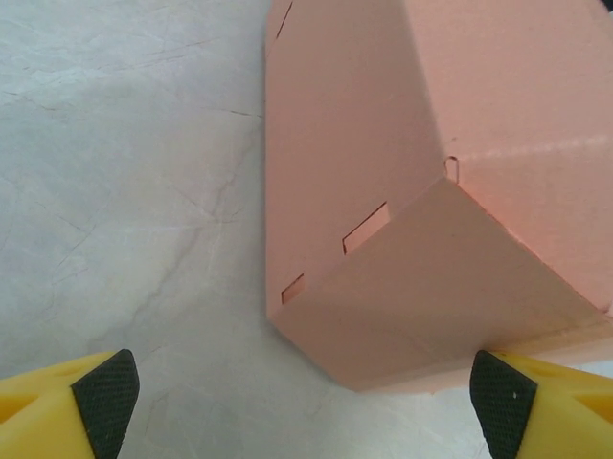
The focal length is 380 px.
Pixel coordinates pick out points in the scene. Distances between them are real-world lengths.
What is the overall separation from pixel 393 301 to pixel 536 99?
0.187ft

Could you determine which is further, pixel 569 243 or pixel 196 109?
pixel 196 109

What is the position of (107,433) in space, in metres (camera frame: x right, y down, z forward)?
(-0.044, 0.046, 0.085)

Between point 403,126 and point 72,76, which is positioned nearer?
point 403,126

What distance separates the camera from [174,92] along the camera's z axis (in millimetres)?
202

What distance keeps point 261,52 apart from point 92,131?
0.368 feet

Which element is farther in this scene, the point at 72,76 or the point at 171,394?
the point at 72,76

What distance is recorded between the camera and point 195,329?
149 millimetres

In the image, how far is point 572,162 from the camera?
72 mm

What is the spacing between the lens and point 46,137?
172 millimetres

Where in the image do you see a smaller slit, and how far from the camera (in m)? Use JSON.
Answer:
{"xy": [294, 288], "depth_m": 0.117}

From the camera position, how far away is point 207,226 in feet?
0.560

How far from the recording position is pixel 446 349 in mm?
108

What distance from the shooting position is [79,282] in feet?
0.482

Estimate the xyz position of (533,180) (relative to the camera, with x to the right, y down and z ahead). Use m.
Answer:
(0.045, -0.010, 0.072)

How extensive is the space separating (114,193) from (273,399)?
4.41 inches

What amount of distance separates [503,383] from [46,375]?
0.097 metres

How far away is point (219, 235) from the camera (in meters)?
0.170

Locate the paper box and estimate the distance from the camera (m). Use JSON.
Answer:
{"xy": [421, 172], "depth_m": 0.076}
